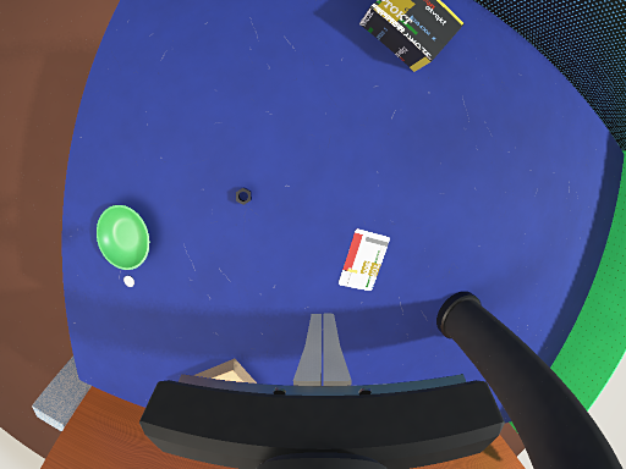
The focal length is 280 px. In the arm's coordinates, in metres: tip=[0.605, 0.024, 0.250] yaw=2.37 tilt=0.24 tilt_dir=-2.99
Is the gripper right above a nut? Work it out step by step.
Nut: at (240, 200)
Where the gripper would land: (297, 228)
Offset right in the image ≈ -0.074 m
Offset up in the image ≈ 0.041 m
Image right, in the arm's axes = (cos(yaw), sin(yaw)) = (cos(2.37), sin(2.37)) = (-0.717, 0.697)
Image up, in the arm's axes = (-sin(yaw), cos(yaw)) = (-0.697, -0.717)
Move = offset right × image right + offset up × image up = -0.074 × (-0.717, 0.697) + 0.041 × (-0.697, -0.717) = (0.024, -0.081) m
Goal = tip + move = (0.605, 0.024) + (0.024, -0.081) = (0.629, -0.057) m
Length of the move = √(0.024² + (-0.081)²) = 0.084 m
Lined up (within 0.02 m)? 0.084 ≥ 0.02, so no
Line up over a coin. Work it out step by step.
Coin: at (128, 281)
Where the gripper would land: (297, 228)
Offset right in the image ≈ -0.265 m
Offset up in the image ≈ -0.072 m
Image right, in the arm's axes = (cos(yaw), sin(yaw)) = (cos(2.37), sin(2.37)) = (-0.717, 0.697)
Image up, in the arm's axes = (-sin(yaw), cos(yaw)) = (-0.697, -0.717)
Move = offset right × image right + offset up × image up = -0.265 × (-0.717, 0.697) + (-0.072) × (-0.697, -0.717) = (0.240, -0.133) m
Goal = tip + move = (0.605, 0.024) + (0.240, -0.133) = (0.845, -0.109) m
Length of the move = √(0.240² + (-0.133)²) = 0.274 m
Lined up already (within 0.02 m)? 0.274 ≥ 0.02, so no
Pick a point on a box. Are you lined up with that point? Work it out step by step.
Box: at (412, 28)
Where the gripper would land: (297, 228)
Offset right in the image ≈ 0.144 m
Offset up in the image ≈ 0.269 m
Image right, in the arm's axes = (cos(yaw), sin(yaw)) = (cos(2.37), sin(2.37)) = (-0.717, 0.697)
Image up, in the arm's axes = (-sin(yaw), cos(yaw)) = (-0.697, -0.717)
Move = offset right × image right + offset up × image up = 0.144 × (-0.717, 0.697) + 0.269 × (-0.697, -0.717) = (-0.291, -0.093) m
Goal = tip + move = (0.605, 0.024) + (-0.291, -0.093) = (0.314, -0.069) m
Length of the move = √((-0.291)² + (-0.093)²) = 0.305 m
Lined up (within 0.02 m)? 0.305 ≥ 0.02, so no
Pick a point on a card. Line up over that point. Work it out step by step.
Card: at (363, 260)
Where the gripper would land: (297, 228)
Offset right in the image ≈ 0.093 m
Offset up in the image ≈ -0.051 m
Image right, in the arm's axes = (cos(yaw), sin(yaw)) = (cos(2.37), sin(2.37)) = (-0.717, 0.697)
Image up, in the arm's axes = (-sin(yaw), cos(yaw)) = (-0.697, -0.717)
Move = offset right × image right + offset up × image up = 0.093 × (-0.717, 0.697) + (-0.051) × (-0.697, -0.717) = (-0.031, 0.101) m
Goal = tip + move = (0.605, 0.024) + (-0.031, 0.101) = (0.574, 0.125) m
Length of the move = √((-0.031)² + 0.101²) = 0.106 m
Lined up already (within 0.02 m)? 0.106 ≥ 0.02, so no
